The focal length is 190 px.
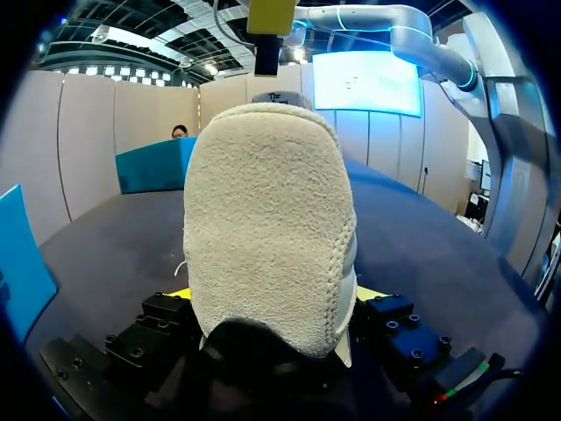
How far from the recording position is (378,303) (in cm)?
6.8

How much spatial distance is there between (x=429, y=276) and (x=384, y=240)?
80 millimetres

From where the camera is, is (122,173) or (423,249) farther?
(122,173)

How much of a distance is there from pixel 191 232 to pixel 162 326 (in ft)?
0.14

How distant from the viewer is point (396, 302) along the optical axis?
0.07m

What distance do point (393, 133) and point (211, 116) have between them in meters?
2.51

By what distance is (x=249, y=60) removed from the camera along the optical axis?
3.29 metres

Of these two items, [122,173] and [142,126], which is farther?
[142,126]

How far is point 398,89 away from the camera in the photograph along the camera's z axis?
109.6 cm

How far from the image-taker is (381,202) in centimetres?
33.9

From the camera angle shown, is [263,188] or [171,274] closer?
[263,188]

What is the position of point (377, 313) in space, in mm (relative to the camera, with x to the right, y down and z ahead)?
(41, 41, 61)

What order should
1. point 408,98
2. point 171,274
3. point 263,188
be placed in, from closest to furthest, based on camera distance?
point 263,188 < point 171,274 < point 408,98

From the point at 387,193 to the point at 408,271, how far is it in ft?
0.99

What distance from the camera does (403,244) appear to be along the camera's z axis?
196mm

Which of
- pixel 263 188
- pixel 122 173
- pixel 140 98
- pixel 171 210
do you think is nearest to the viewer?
pixel 263 188

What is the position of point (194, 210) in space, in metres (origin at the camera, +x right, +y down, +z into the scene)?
(-0.030, -0.002, 0.060)

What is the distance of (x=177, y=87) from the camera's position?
6.354ft

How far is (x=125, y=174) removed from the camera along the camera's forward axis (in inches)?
17.30

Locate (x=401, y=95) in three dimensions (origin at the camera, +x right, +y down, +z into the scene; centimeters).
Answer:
(108.4, -105.4, 110.3)

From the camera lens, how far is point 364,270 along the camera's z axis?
0.529ft

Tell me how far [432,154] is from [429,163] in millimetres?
134

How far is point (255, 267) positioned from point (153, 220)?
0.998ft
